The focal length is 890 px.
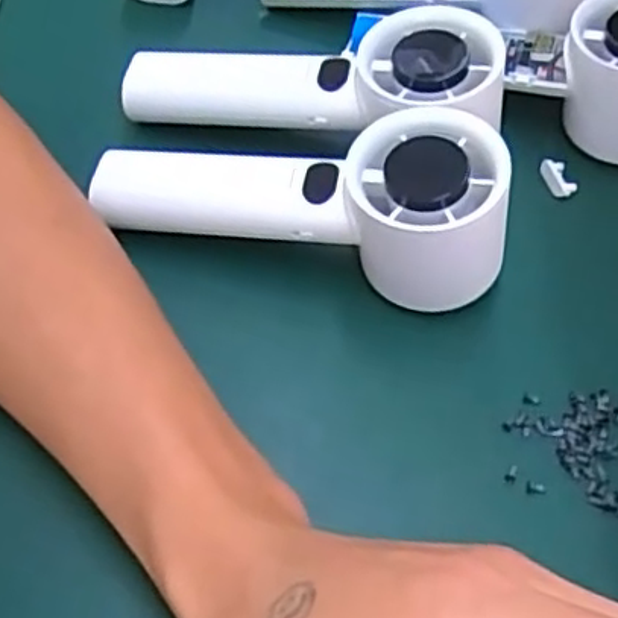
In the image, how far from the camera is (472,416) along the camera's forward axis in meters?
0.328

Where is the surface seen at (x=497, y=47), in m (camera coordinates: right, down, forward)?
(0.073, -0.102, 0.335)

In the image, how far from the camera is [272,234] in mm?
334

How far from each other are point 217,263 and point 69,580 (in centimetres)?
12.5

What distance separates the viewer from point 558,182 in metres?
0.378

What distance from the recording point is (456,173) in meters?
0.311

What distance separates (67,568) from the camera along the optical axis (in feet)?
0.975

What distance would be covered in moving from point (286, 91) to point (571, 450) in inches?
7.00

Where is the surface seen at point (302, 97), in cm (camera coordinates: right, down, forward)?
(-0.3, -8.8, 35.9)

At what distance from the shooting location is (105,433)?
0.267 m

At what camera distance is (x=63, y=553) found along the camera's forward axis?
0.298m

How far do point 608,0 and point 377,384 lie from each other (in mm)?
187

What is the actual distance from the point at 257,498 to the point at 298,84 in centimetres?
17.6

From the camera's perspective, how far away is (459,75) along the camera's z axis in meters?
0.337

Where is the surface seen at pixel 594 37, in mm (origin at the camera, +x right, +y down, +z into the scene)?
(119, -113, 359)

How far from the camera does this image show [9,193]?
29.5 cm
